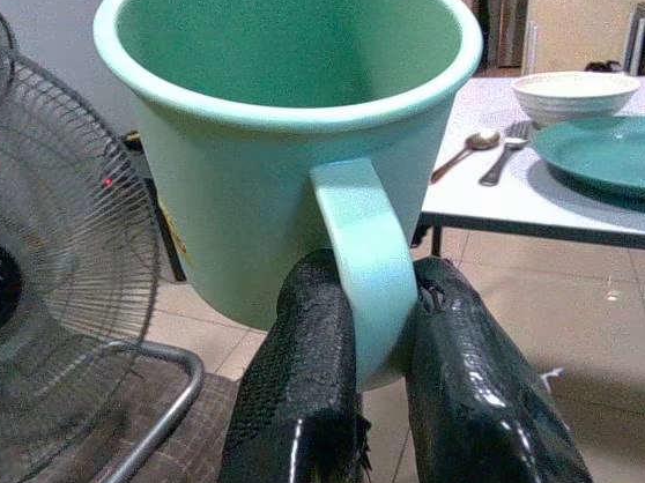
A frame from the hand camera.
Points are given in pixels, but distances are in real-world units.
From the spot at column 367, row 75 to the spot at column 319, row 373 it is 10.7 centimetres.
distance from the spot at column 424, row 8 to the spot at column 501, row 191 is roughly 39.8 centimetres
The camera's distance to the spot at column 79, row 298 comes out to 48.0 centimetres.
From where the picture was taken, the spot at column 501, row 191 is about 47.7 centimetres away.
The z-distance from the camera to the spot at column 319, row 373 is 6.1 centimetres.
